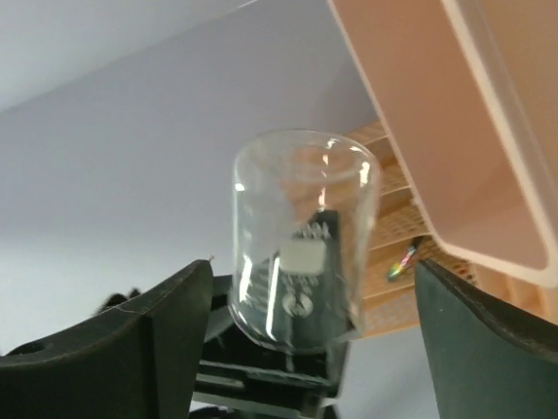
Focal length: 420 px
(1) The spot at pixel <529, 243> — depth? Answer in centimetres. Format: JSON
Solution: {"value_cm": 27.2}
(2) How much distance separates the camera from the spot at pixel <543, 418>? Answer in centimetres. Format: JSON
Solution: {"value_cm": 6.1}
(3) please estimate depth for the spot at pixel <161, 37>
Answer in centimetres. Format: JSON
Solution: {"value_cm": 77.2}
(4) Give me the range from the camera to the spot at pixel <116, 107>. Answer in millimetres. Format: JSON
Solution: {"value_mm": 801}
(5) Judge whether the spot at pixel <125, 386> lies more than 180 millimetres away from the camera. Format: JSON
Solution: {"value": false}
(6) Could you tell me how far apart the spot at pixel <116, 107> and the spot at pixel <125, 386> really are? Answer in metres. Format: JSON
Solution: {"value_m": 0.796}
